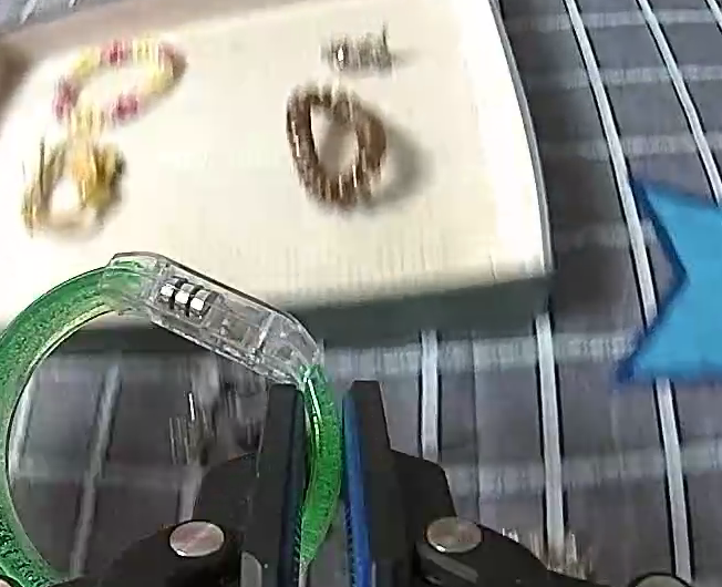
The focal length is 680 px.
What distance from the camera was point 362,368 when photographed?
0.232 metres

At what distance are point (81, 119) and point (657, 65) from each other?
0.938 ft

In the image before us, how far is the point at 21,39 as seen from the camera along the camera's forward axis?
35.2 centimetres

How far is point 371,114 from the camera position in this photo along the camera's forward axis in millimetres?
271

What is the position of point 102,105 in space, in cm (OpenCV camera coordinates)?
(-13.4, -9.6, 32.6)

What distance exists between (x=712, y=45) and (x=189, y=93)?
259 millimetres

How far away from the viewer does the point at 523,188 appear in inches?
9.28

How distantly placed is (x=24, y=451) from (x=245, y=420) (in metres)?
0.090

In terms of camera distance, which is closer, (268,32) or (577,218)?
(577,218)

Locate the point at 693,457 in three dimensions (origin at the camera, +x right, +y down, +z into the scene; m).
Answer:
(0.106, 0.054, 0.194)

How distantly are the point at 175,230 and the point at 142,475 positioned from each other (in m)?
0.103

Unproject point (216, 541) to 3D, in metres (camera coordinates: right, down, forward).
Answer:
(-0.017, 0.031, 0.079)

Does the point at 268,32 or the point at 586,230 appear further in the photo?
the point at 268,32

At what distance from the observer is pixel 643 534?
0.185 meters

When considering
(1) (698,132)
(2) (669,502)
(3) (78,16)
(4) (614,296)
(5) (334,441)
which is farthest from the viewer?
(3) (78,16)

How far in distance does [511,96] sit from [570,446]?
0.129 meters

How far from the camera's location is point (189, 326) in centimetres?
13.8

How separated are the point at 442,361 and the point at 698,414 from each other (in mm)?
89

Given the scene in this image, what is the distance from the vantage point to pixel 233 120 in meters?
0.302

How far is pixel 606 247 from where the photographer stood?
0.238 meters

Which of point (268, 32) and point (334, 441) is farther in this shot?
point (268, 32)

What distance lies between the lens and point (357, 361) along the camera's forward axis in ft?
0.766

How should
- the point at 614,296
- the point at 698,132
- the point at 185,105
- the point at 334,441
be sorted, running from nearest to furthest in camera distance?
the point at 334,441 → the point at 614,296 → the point at 698,132 → the point at 185,105
